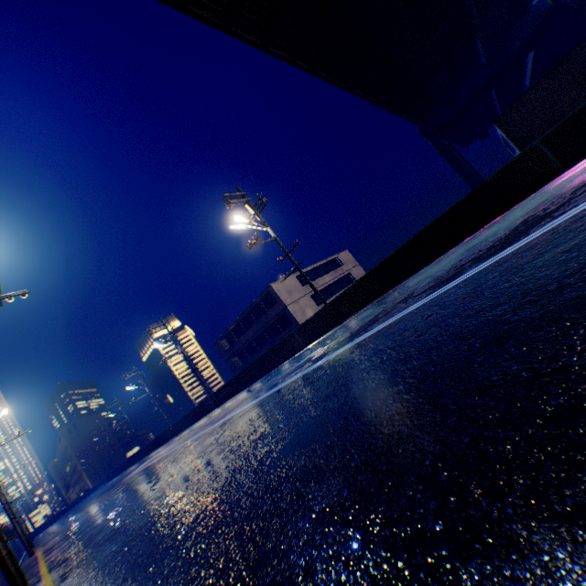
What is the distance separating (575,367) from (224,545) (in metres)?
2.47

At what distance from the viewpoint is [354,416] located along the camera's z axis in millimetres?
2691

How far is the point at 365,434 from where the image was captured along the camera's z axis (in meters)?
2.21

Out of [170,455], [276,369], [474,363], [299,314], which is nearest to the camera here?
[474,363]

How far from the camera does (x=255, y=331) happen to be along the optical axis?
120 feet

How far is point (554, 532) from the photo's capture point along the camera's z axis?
85 centimetres

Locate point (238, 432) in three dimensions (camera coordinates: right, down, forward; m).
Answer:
(-1.17, 3.00, 6.29)

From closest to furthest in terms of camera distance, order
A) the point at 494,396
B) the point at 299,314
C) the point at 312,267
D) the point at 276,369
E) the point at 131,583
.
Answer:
the point at 494,396 < the point at 131,583 < the point at 276,369 < the point at 299,314 < the point at 312,267

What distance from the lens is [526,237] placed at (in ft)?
15.1

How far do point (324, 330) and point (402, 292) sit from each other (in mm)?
7971

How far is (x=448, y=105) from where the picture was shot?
120ft

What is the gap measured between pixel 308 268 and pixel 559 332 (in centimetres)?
3663

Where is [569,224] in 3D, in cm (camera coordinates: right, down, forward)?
(341, -84, 362)

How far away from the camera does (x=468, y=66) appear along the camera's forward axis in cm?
3434

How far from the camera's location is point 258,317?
36.3m

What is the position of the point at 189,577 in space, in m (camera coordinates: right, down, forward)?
(-0.72, 1.99, 2.05)

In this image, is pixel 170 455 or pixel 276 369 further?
pixel 276 369

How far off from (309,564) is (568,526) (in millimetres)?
1097

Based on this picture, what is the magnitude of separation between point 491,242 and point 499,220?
154 inches

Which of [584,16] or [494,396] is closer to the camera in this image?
[494,396]

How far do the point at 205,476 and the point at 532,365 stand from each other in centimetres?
472

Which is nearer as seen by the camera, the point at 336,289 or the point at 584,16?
the point at 336,289

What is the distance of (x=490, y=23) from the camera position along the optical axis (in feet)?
83.5
